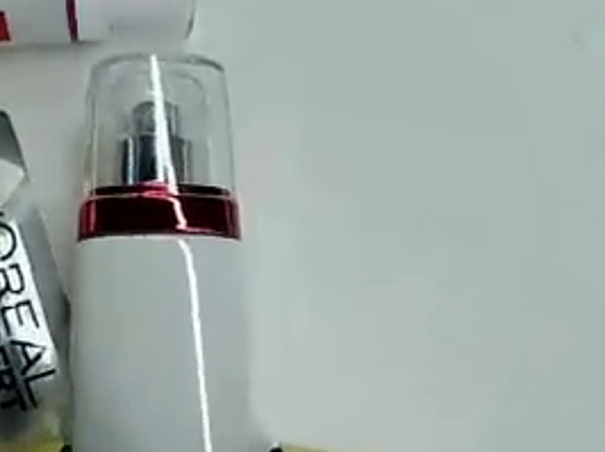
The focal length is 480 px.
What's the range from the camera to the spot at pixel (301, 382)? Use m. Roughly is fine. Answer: The depth is 0.14 m.
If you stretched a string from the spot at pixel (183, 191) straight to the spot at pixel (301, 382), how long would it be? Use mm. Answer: It comes to 68 mm.
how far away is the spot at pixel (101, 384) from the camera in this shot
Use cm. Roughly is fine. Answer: Approximately 9 cm.
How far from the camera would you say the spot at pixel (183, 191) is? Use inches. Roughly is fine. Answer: Roughly 4 in.
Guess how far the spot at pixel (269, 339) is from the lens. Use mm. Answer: It's about 137 mm away.
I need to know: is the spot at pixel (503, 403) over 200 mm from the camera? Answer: no
